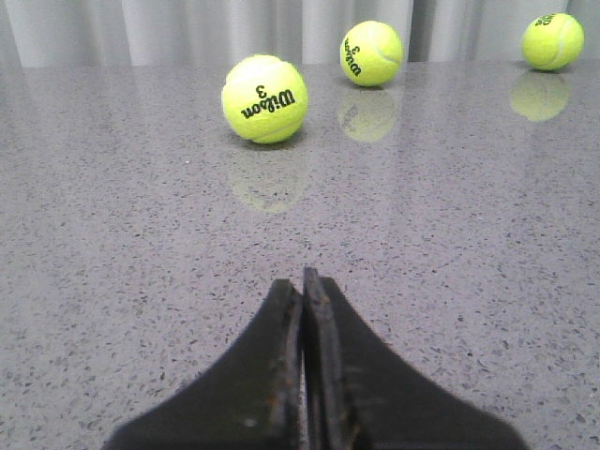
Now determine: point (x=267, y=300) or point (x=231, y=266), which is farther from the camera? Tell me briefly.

The more distant is point (x=231, y=266).

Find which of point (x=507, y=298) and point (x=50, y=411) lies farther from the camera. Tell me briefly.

Point (x=507, y=298) is further.

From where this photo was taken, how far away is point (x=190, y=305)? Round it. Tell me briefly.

21 centimetres or so.

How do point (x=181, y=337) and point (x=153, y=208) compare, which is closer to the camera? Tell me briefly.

Point (x=181, y=337) sits closer.

